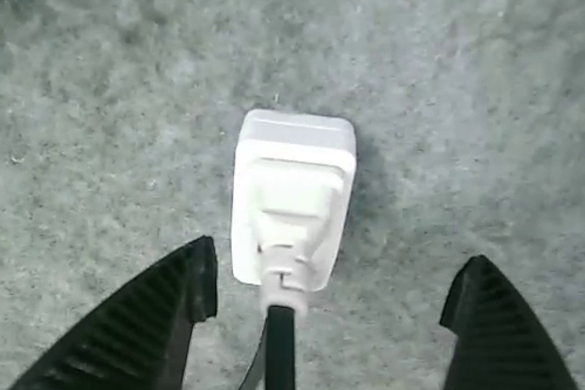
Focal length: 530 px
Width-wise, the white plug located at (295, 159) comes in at 2.9 cm.
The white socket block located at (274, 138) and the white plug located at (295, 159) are 0.7 cm apart.
